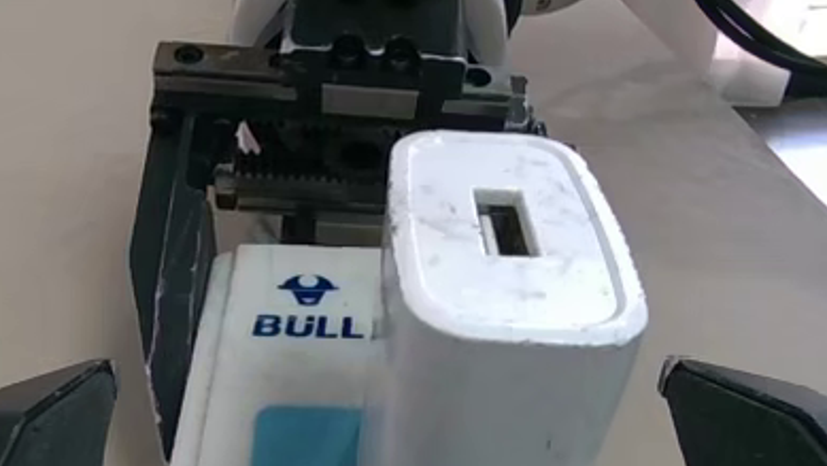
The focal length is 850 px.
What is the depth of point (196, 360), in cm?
13.7
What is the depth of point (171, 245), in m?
0.16
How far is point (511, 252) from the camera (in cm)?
8.7
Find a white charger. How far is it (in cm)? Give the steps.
Position in the image: (490, 377)
Opposite edges: (378, 370), (621, 396)
Span in pixels = sqrt((621 - 378)^2 + (396 - 370)^2) = 244 px
Physical span ≈ 2.4 cm
Distance = focal length * physical span / span in pixels = 850 * 2.4 / 244 = 8.4 cm
